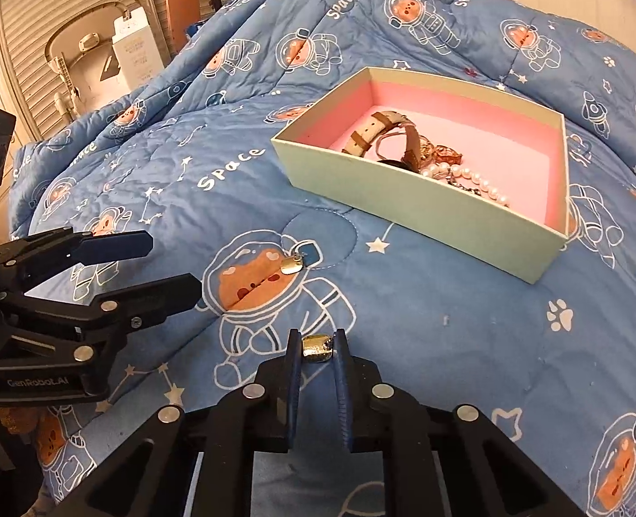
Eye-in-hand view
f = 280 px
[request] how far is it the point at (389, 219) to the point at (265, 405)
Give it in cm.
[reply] 14.0 centimeters
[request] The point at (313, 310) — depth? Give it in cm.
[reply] 14.3 centimeters
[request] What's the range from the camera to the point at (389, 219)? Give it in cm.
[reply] 17.9 centimeters
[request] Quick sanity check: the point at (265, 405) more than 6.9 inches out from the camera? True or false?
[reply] False
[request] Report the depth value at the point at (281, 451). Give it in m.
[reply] 0.064 meters
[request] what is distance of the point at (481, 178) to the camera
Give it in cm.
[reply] 17.9 centimeters
